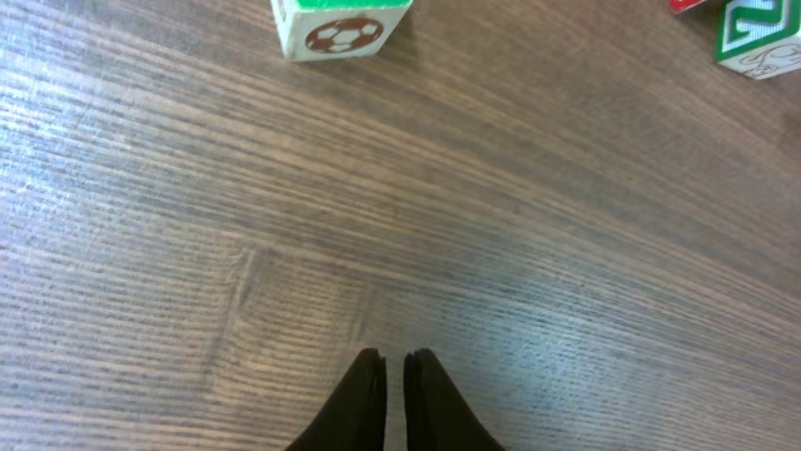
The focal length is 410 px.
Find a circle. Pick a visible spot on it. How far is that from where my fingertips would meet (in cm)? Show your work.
Where the fingertips would meet: at (397, 370), depth: about 9.5 cm
Circle: at (346, 35), depth: about 11.0 cm
Ahead = object depth - fingertip depth = 11.0 - 9.5 = 1.5 cm
Right of the fingertips: about -1.4 cm
Down from the fingertips: about -8.5 cm
Straight-line distance = sqrt(ahead^2 + right^2 + down^2) = sqrt(1.5^2 + (-1.4)^2 + (-8.5)^2) = 8.7 cm
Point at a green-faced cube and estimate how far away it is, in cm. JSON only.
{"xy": [760, 24], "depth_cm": 16.5}
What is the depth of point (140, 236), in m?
0.11
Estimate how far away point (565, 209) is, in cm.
15.3
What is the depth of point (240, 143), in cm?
11.5
